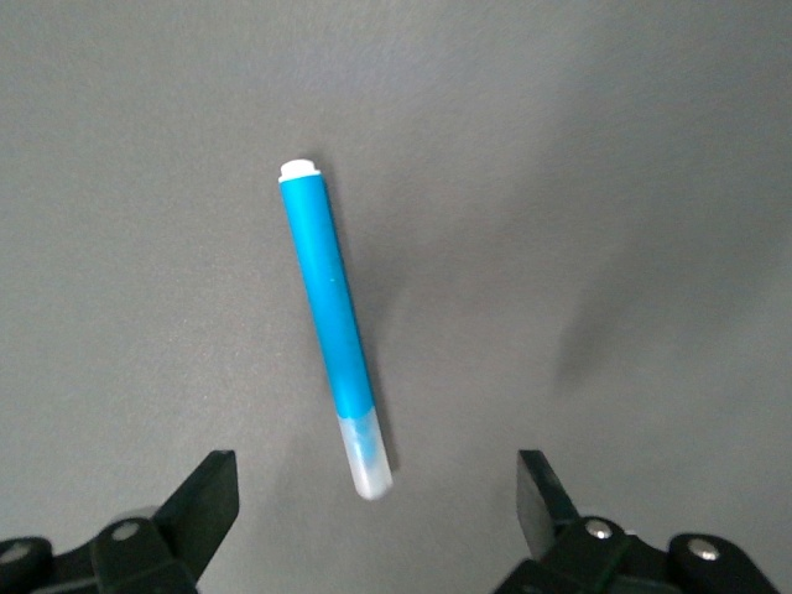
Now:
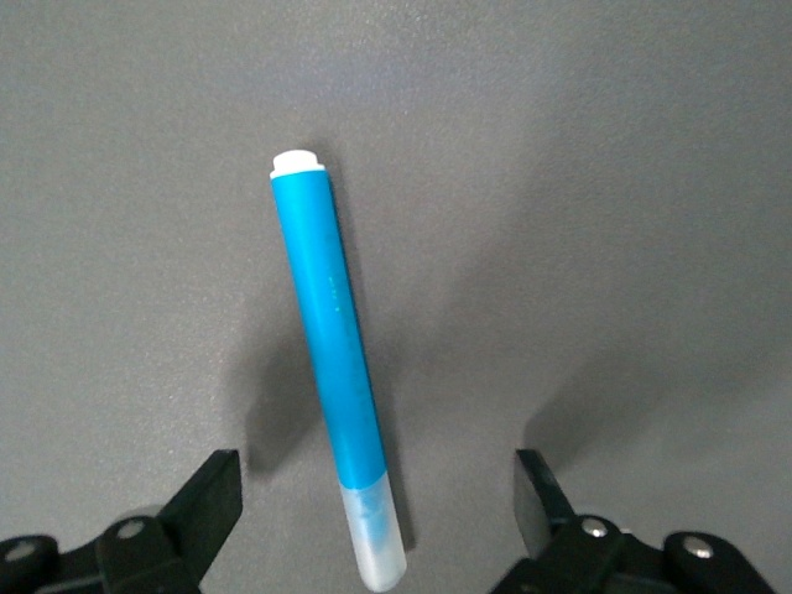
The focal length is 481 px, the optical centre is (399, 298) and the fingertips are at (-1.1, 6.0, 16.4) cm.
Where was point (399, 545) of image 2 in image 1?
[385, 464]
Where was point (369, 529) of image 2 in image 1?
[361, 449]
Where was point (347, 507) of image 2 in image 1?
[343, 432]
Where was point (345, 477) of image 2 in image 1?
[341, 408]
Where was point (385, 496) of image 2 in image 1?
[373, 426]
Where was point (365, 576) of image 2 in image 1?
[360, 489]
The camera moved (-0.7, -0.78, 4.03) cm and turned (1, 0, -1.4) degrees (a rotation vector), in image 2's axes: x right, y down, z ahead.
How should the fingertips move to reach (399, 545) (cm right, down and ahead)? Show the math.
Match in image 1: (385, 464)
Lens distortion: small
Without the rotation = (385, 464) rotated by (-1, 0, 1.4) degrees = (381, 473)
Shift in y = 473 − 545 = -72 px
Pixels from centre = 473 − 298 = 175 px
Depth = (focal length × move down − pixels from centre × move ahead) / shift = (481 × (-0.78) − 175 × 4.03) / (-72) = (-375.18 − 705.25) / (-72) = -1080.43 / (-72) = 15.0 cm
Right of the camera = (x − centre x) × depth / focal length = (399 − 399) × 15.0 / 481 = 0.0 cm
Down from the camera = (y − centre y) × depth / focal length = (545 − 298) × 15.0 / 481 = 7.7 cm
Offset = (right, down, depth) − fingertips = (0.0, 7.7, 15.0) − (-1.1, 6.0, 16.4) = (1.1, 1.7, -1.4) cm
Would closing now pinch that exact spot? maybe
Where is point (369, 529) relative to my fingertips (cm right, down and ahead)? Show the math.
Match in image 1: (361, 449)
Lens distortion: small
Without the rotation = (361, 449) rotated by (-1, 0, 1.4) degrees = (357, 457)
Shift in y = 457 − 529 = -72 px
Pixels from centre = 457 − 298 = 159 px
Depth = (focal length × move down − pixels from centre × move ahead) / shift = (481 × (-0.78) − 159 × 4.03) / (-72) = (-375.18 − 640.77) / (-72) = -1015.95 / (-72) = 14.1 cm
Right of the camera = (x − centre x) × depth / focal length = (369 − 399) × 14.1 / 481 = -0.9 cm
Down from the camera = (y − centre y) × depth / focal length = (529 − 298) × 14.1 / 481 = 6.8 cm
Offset = (right, down, depth) − fingertips = (-0.9, 6.8, 14.1) − (-1.1, 6.0, 16.4) = (0.2, 0.8, -2.3) cm
Would closing now pinch that exact spot? yes
